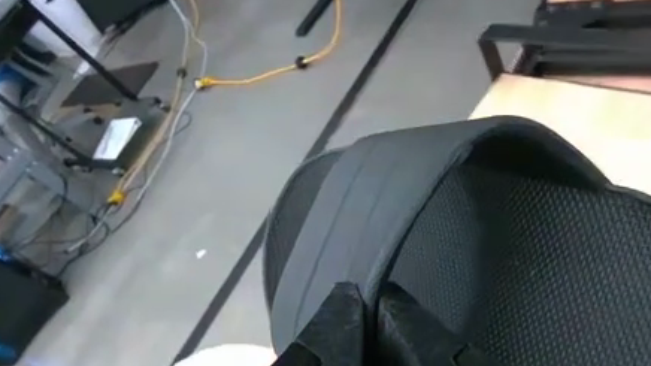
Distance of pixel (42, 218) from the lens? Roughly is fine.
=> About 2.8m.
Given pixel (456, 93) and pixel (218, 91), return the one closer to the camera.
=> Pixel (456, 93).
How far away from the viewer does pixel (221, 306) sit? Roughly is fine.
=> About 1.8m.
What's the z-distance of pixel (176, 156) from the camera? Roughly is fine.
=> About 2.7m.
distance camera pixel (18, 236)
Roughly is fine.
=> About 2.7m.
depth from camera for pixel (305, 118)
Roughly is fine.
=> About 2.3m.
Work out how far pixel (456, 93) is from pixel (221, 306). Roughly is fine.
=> About 1.2m.
